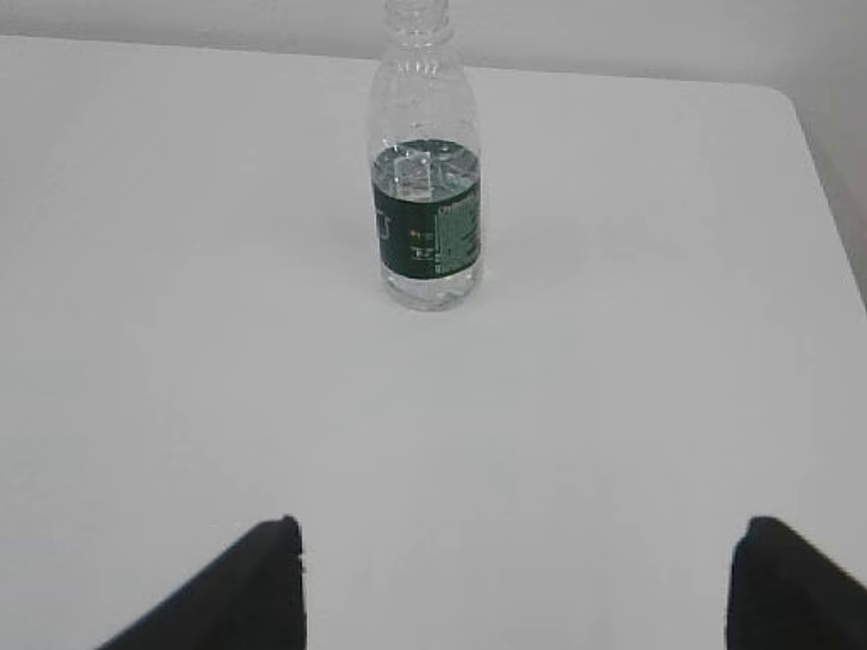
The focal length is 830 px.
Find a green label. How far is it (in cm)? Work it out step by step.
Position in the image: (429, 240)
Edge pixels: (378, 234), (479, 229)
Size in pixels = sqrt((479 - 378)**2 + (234 - 229)**2) = 101 px
Real size ~ 5.8 cm
Distance = focal length * real size / size in pixels = 830 * 5.8 / 101 = 47.7 cm
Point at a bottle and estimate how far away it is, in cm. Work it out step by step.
Position in the image: (422, 108)
Edge pixels: (368, 155), (479, 154)
Size in pixels = sqrt((479 - 368)**2 + (155 - 154)**2) = 111 px
Real size ~ 6.0 cm
Distance = focal length * real size / size in pixels = 830 * 6.0 / 111 = 44.9 cm
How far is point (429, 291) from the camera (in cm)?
49.3
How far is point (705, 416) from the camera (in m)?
0.459
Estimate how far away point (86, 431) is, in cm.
43.1
